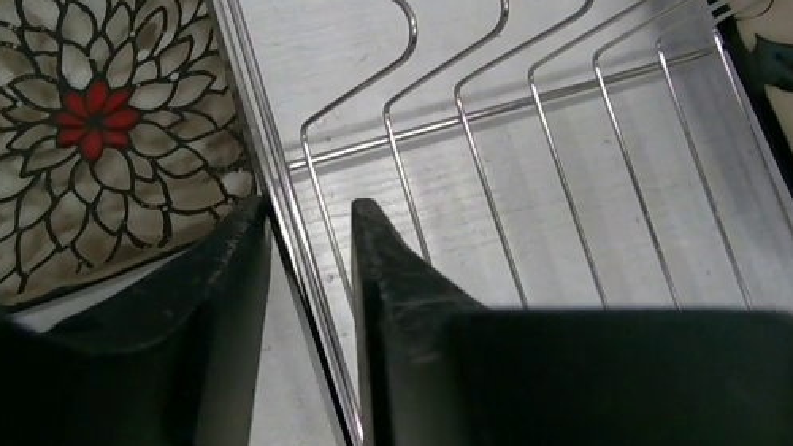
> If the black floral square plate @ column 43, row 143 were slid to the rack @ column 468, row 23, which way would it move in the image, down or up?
up
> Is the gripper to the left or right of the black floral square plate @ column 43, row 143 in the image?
right
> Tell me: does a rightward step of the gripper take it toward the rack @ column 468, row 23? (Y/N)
Y
